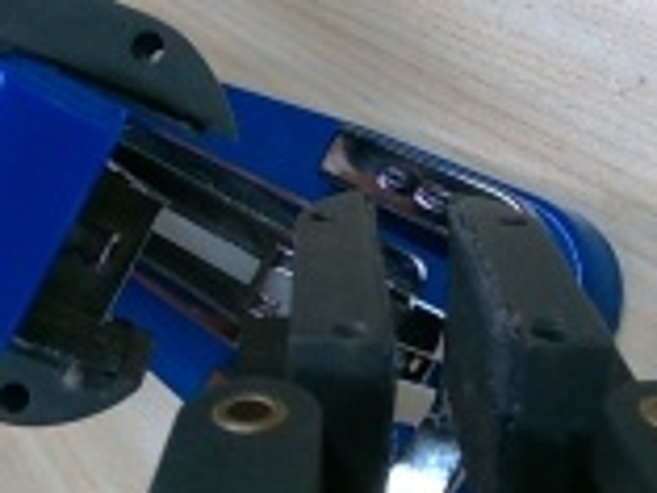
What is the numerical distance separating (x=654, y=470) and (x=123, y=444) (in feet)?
0.455

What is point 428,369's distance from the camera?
0.414ft

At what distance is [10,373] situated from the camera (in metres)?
0.094

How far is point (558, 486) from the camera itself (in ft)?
0.235

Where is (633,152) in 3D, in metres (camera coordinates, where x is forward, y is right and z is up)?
(0.139, 0.047, 0.015)

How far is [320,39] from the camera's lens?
18.2 cm

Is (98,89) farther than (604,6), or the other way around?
(604,6)

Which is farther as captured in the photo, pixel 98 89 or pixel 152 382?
pixel 152 382

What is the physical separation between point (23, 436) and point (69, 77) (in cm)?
12.8

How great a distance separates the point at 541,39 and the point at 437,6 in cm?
2.4

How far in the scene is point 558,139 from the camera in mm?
147

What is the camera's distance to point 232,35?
0.644ft

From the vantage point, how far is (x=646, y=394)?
0.221 feet

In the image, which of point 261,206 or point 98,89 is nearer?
point 98,89

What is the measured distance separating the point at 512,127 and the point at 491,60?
1.4cm

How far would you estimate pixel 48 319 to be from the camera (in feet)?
0.330

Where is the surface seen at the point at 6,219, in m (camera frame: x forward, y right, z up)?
(0.084, -0.030, 0.003)
